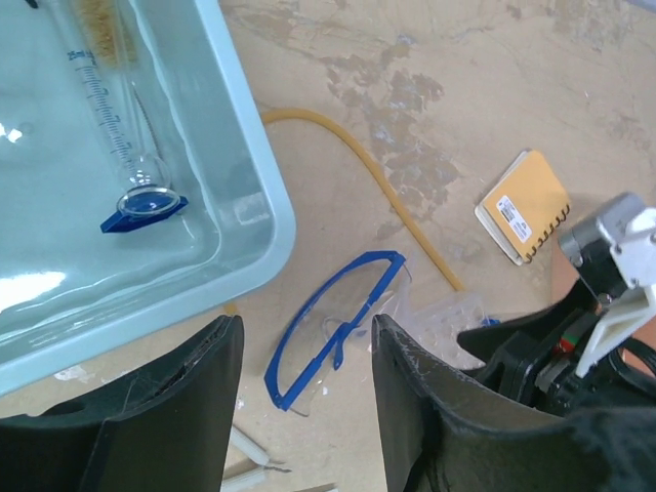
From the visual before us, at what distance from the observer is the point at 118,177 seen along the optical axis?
31.3 centimetres

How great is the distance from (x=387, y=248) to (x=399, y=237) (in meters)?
0.016

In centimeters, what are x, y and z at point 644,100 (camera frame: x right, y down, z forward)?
(41.6, -19.1, 57.4)

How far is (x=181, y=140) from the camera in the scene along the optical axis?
307mm

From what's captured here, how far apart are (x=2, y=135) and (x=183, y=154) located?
0.116 m

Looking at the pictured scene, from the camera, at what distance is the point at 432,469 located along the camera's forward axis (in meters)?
0.068

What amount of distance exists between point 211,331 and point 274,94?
0.291 metres

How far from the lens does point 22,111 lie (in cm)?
29.5

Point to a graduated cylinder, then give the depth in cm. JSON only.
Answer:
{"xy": [119, 113], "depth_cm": 31.3}

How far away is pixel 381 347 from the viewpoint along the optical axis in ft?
0.404

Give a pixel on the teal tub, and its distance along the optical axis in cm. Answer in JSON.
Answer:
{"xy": [247, 154], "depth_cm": 21.1}

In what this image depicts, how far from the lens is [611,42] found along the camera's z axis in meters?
0.556

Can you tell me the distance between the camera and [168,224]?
0.325 m

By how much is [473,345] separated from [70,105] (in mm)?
337

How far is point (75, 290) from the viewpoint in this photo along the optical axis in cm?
29.7

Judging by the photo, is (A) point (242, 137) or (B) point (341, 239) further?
(B) point (341, 239)

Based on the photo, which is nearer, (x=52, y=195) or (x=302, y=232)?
(x=52, y=195)

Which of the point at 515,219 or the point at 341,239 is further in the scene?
the point at 515,219

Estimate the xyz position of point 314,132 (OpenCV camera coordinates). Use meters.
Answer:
(-0.012, -0.098, 0.382)
